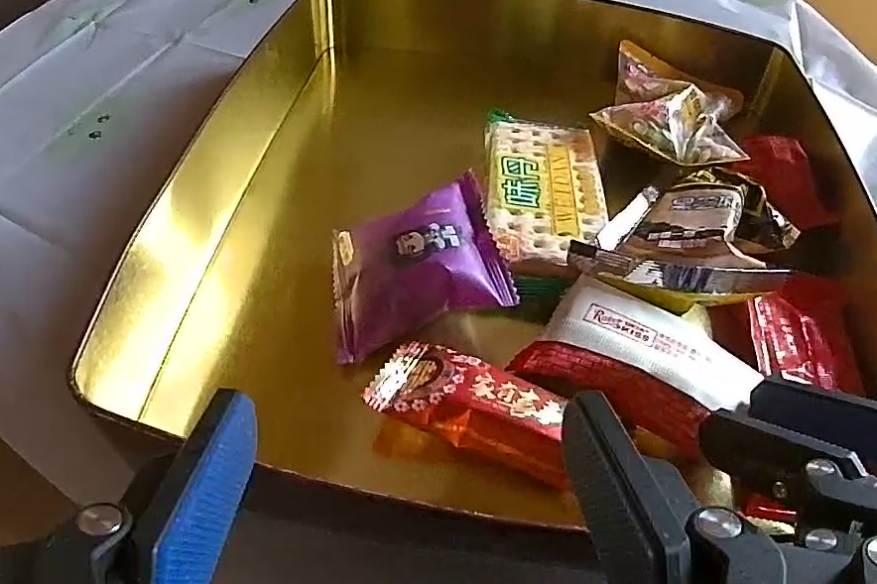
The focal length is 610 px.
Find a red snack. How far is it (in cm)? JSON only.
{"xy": [480, 408], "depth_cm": 17.5}
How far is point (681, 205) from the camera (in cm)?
21.8
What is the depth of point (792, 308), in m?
0.207
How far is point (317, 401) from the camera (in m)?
0.199
